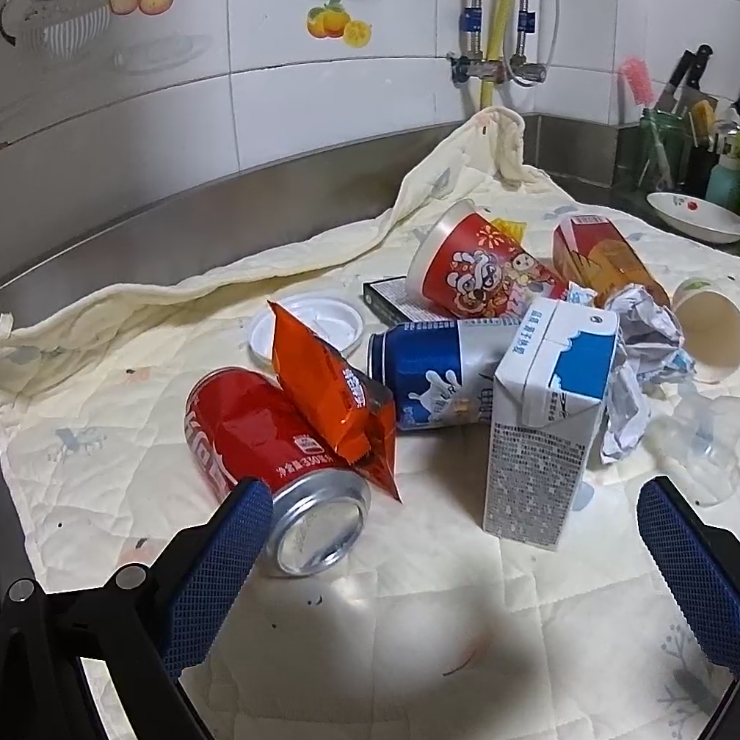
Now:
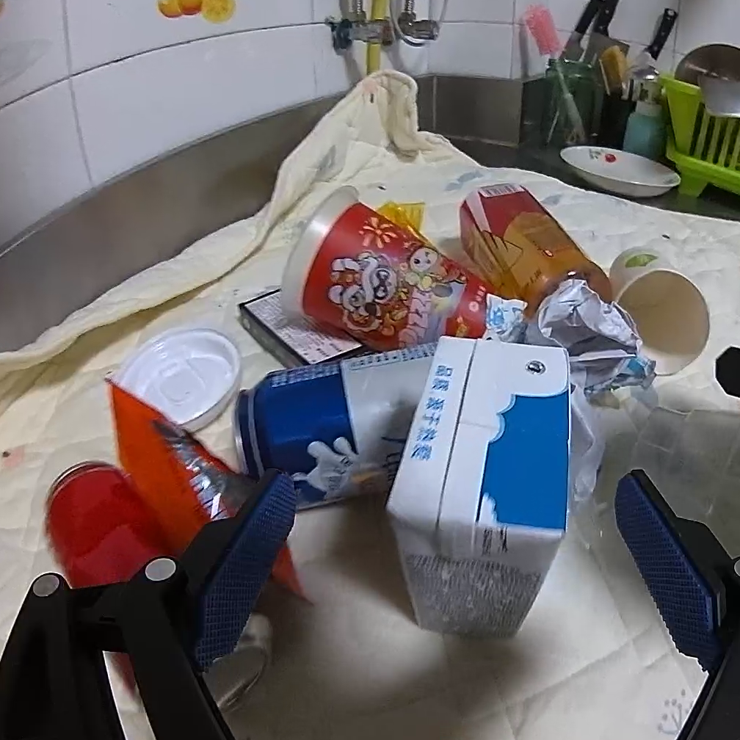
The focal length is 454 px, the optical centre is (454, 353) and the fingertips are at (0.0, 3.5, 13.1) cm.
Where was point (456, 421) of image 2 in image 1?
[541, 338]
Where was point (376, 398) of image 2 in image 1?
[479, 349]
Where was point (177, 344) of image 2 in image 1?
[305, 307]
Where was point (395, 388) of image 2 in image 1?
[494, 343]
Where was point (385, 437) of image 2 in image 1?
[482, 375]
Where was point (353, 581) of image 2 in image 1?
[437, 491]
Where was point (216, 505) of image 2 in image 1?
[361, 394]
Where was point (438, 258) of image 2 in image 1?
[534, 263]
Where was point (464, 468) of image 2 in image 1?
[544, 360]
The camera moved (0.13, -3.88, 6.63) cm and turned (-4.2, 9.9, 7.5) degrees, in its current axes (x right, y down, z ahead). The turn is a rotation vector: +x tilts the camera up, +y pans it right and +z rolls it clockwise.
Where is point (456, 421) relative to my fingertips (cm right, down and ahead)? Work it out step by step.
Match in image 1: (541, 338)
Lens distortion: small
With the camera's turn undone = (541, 338) rotated by (4.2, -9.9, -7.5) degrees = (457, 299)
Disparity in y = 299 - 421 = -122 px
Pixels from centre = 299 - 353 = -54 px
Depth = (focal length · move down - pixels from centre · move ahead) / disparity = (454 · (-3.88) - (-54) · 6.63) / (-122) = (-1761.52 - (-358.02)) / (-122) = -1403.5 / (-122) = 11.5 cm
Right of the camera = (x - centre x) · depth / focal length = (456 - 454) · 11.5 / 454 = 0.1 cm
Down from the camera = (y - centre y) · depth / focal length = (421 - 353) · 11.5 / 454 = 1.7 cm
From the fingertips = (right, down, depth) - fingertips = (0.1, 1.7, 11.5) - (0.0, 3.5, 13.1) = (0.1, -1.8, -1.6) cm
Would closing now pinch that exact spot? no
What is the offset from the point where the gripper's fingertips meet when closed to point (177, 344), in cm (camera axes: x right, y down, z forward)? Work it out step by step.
Match in image 1: (305, 307)
Lens distortion: large, but it mostly cancels out here
With the camera's turn undone = (305, 307) rotated by (4.2, -9.9, -7.5) degrees = (203, 295)
Disparity in y = 295 - 344 = -49 px
Pixels from centre = 295 - 353 = -58 px
Depth = (focal length · move down - pixels from centre · move ahead) / disparity = (454 · (-3.88) - (-58) · 6.63) / (-49) = (-1761.52 - (-384.54)) / (-49) = -1376.98 / (-49) = 28.1 cm
Right of the camera ≈ -19.8 cm
Down from the camera ≈ -0.7 cm
From the fingertips = (right, down, depth) - fingertips = (-19.8, -0.7, 28.1) - (0.0, 3.5, 13.1) = (-19.8, -4.2, 15.0) cm
Would closing now pinch that exact spot? no
